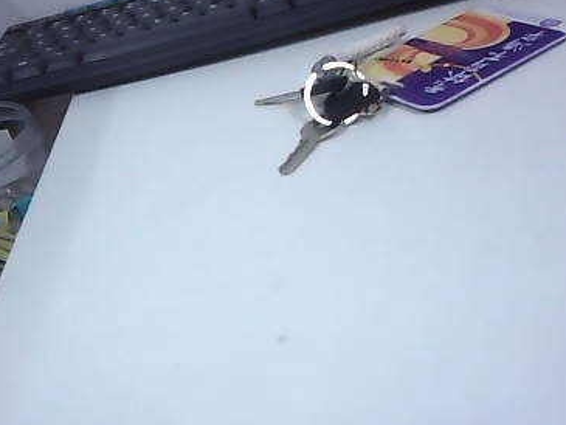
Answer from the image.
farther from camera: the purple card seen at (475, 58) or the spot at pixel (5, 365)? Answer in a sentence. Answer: Between the purple card seen at (475, 58) and the spot at pixel (5, 365), the one lying at greater depth is the purple card seen at (475, 58).
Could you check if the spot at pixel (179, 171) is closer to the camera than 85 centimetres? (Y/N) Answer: Y
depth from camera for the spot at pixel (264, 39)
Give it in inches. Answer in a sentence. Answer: In this image, the depth of the spot at pixel (264, 39) is roughly 17.3 inches.
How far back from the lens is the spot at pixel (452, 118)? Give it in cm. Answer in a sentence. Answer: From the viewpoint of this photo, the spot at pixel (452, 118) is 33.5 centimetres away.
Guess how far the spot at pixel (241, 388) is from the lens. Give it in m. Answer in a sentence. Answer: From the viewpoint of this photo, the spot at pixel (241, 388) is 0.223 metres away.
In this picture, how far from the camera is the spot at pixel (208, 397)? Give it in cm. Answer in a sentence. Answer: In camera coordinates, the spot at pixel (208, 397) has a depth of 22.3 centimetres.
